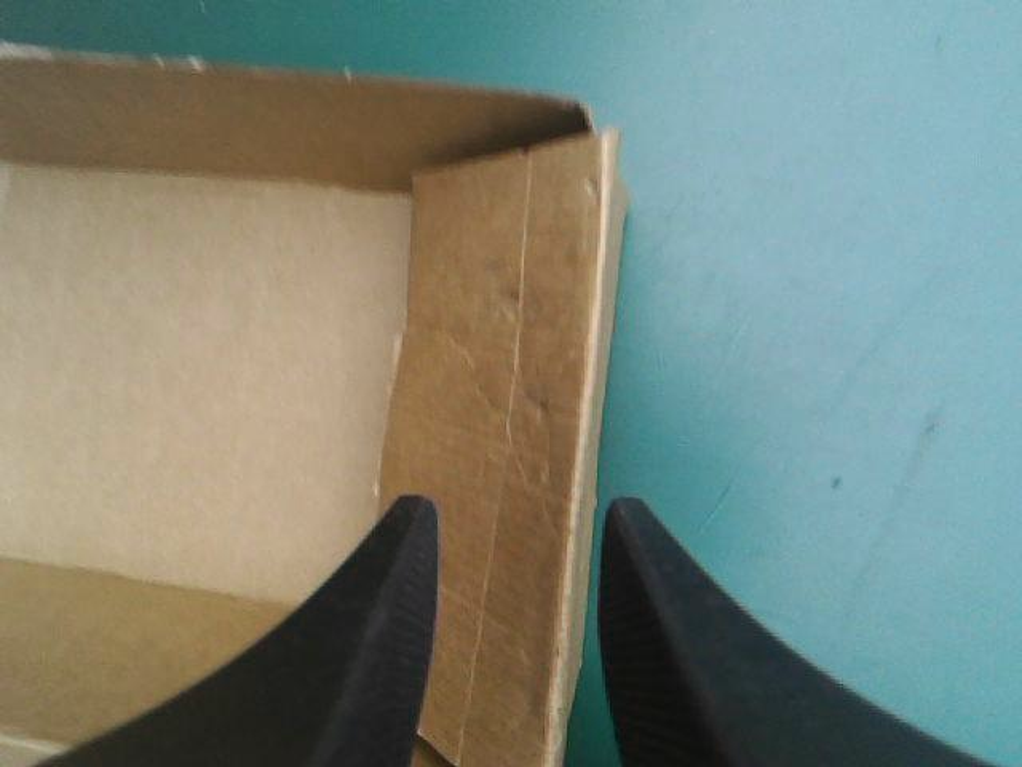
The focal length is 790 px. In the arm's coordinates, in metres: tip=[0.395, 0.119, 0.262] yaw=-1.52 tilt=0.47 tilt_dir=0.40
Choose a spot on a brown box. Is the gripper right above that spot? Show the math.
Brown box: pixel (304, 299)
Where the gripper would land: (590, 467)
Error right in the picture ≈ -0.116 m
Error up in the picture ≈ 0.064 m
Picture right, in the arm's axes = (cos(yaw), sin(yaw)) = (cos(-1.52), sin(-1.52)) = (0.051, -0.999)
Picture up, in the arm's axes = (-sin(yaw), cos(yaw)) = (0.999, 0.051)
Move = error right * picture right + error up * picture up = -0.116 * (0.051, -0.999) + 0.064 * (0.999, 0.051) = (0.058, 0.119) m
New position = tip + move = (0.395, 0.119) + (0.058, 0.119) = (0.453, 0.238) m
Distance to move = sqrt(0.058^2 + 0.119^2) = 0.132 m
Lined up (within 0.02 m)? 0.132 >= 0.02, so no
